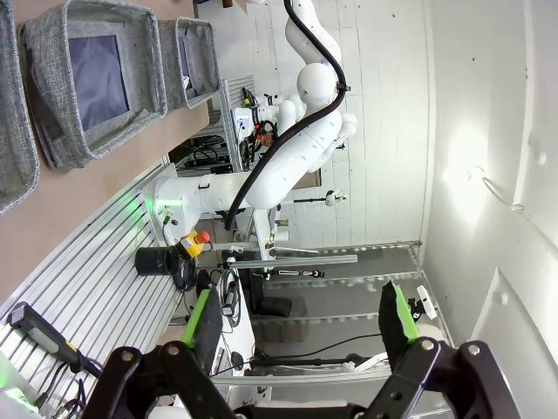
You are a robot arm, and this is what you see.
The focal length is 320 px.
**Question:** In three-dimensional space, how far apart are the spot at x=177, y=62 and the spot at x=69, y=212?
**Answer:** ~39.5 cm

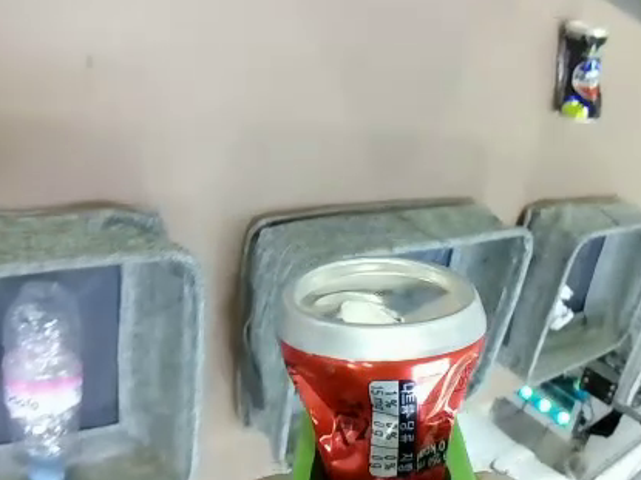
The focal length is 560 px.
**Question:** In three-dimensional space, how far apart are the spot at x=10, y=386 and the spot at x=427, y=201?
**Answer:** ~41.1 cm

